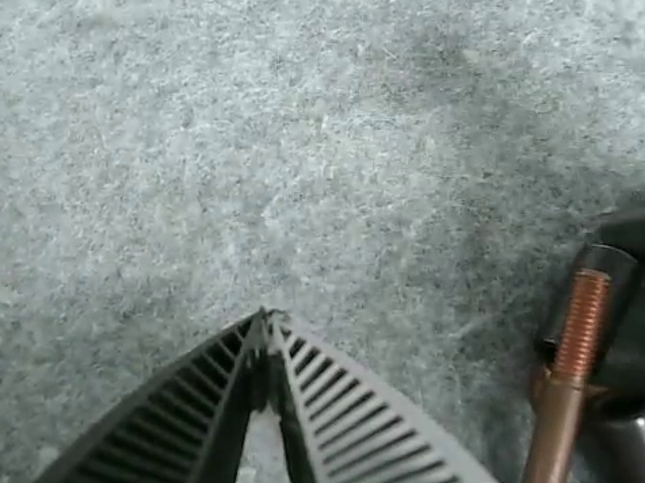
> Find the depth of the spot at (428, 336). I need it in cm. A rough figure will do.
Around 18 centimeters
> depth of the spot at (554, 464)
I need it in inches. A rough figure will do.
Around 6 inches
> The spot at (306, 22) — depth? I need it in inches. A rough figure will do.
Around 9 inches
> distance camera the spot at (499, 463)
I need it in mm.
Around 169 millimeters
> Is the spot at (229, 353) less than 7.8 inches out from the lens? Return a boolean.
True
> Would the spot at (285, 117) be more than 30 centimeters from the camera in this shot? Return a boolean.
False
